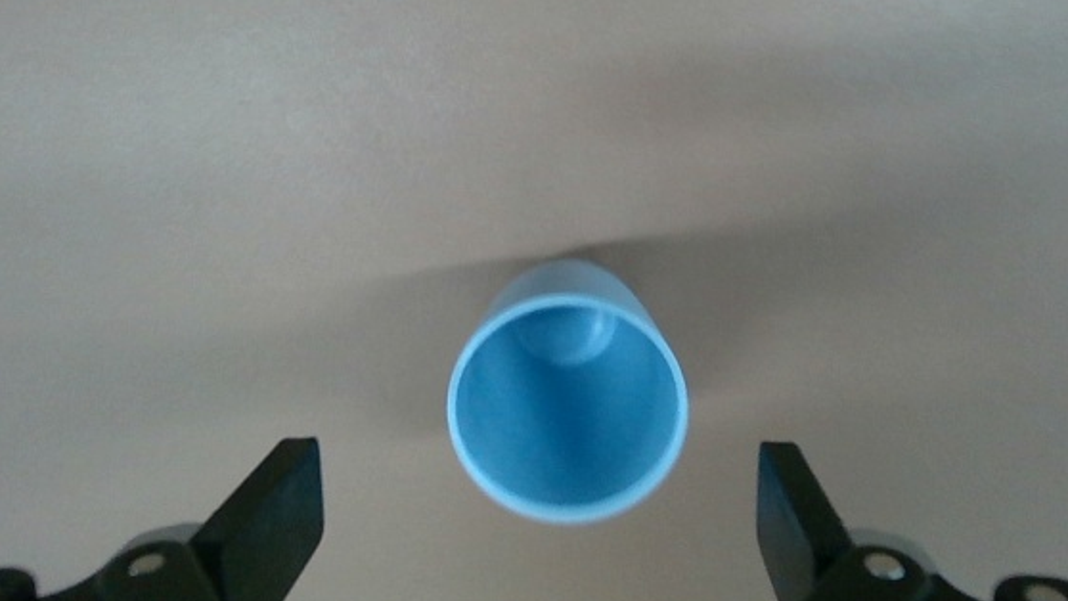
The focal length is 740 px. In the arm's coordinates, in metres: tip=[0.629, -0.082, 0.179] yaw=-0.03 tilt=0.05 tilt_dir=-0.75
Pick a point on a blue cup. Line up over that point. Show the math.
Blue cup: pixel (569, 387)
Going straight down, the gripper lands at: (548, 292)
Offset right in the image ≈ 0.008 m
Offset up in the image ≈ -0.037 m
Image right, in the arm's axes = (cos(yaw), sin(yaw)) = (cos(-0.03), sin(-0.03)) = (1.000, -0.030)
Image up, in the arm's axes = (-sin(yaw), cos(yaw)) = (0.030, 1.000)
Move = offset right × image right + offset up × image up = 0.008 × (1.000, -0.030) + (-0.037) × (0.030, 1.000) = (0.007, -0.037) m
New position = tip + move = (0.629, -0.082) + (0.007, -0.037) = (0.636, -0.119) m
Distance to move = √(0.007² + (-0.037)²) = 0.038 m
Lined up before moving (within 0.02 m)? 0.038 ≥ 0.02, so no
